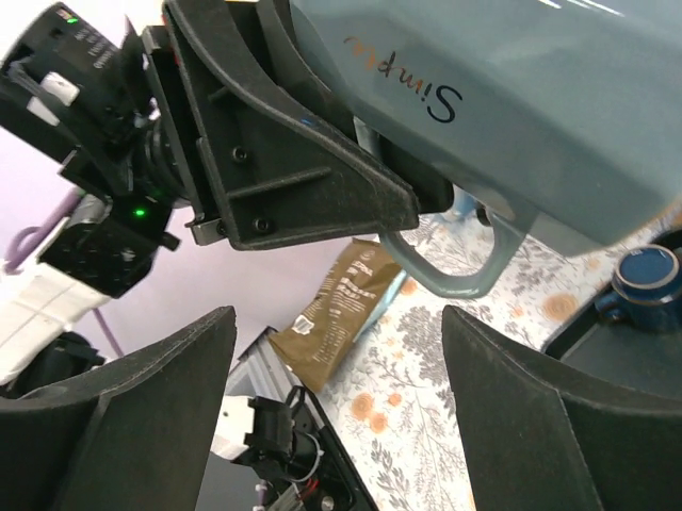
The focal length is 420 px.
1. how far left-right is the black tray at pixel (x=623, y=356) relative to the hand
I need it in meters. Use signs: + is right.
0.301
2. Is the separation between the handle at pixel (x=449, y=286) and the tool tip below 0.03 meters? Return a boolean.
False
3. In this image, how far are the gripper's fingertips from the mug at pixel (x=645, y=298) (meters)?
0.382
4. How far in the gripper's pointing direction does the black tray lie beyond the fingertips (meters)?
0.125
